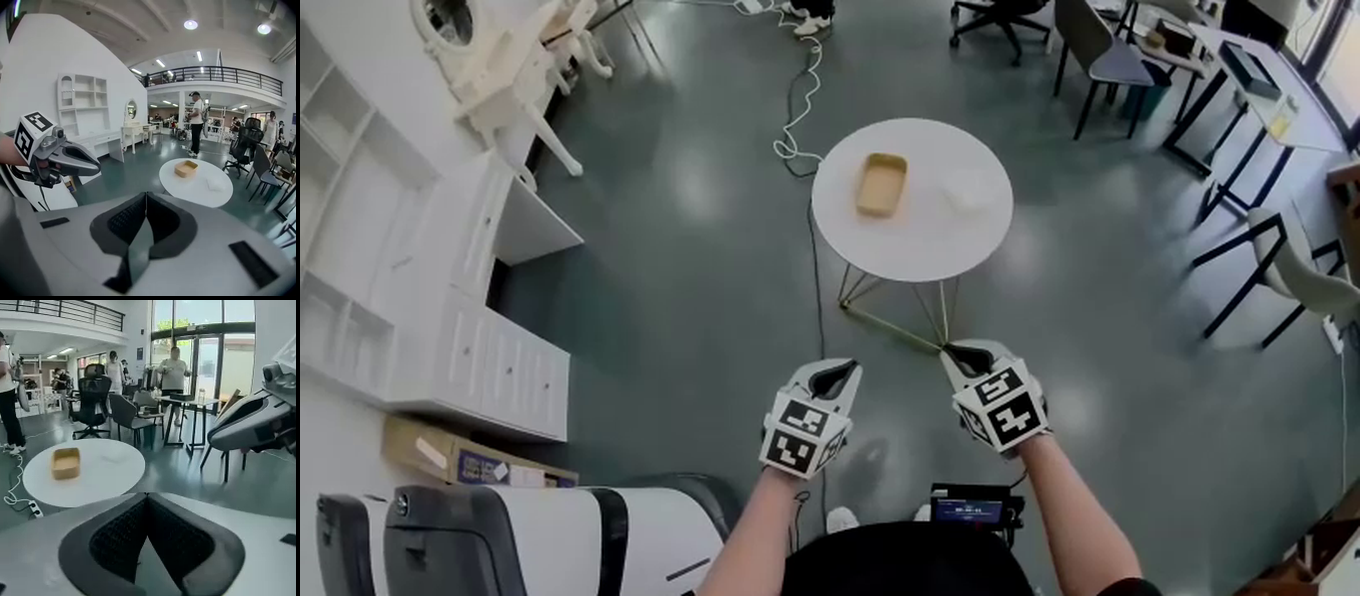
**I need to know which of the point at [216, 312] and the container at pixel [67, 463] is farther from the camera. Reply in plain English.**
Of the point at [216, 312] and the container at pixel [67, 463], the one with the larger depth is the point at [216, 312].

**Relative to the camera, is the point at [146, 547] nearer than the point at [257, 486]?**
yes

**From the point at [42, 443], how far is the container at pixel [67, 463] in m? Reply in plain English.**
In the real scene, the point at [42, 443] and the container at pixel [67, 463] are separated by 2.05 m, point to point.

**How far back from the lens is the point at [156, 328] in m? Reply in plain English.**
The distance from the camera to the point at [156, 328] is 4.56 m.

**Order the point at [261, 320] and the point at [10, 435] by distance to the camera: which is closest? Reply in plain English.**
The nearer to the camera, of the point at [261, 320] and the point at [10, 435], is the point at [10, 435].

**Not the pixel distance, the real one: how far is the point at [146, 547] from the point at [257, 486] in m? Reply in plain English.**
In the real scene, the point at [146, 547] and the point at [257, 486] are separated by 1.32 m, point to point.

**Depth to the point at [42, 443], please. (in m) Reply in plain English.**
The photo places the point at [42, 443] at a depth of 2.14 m.

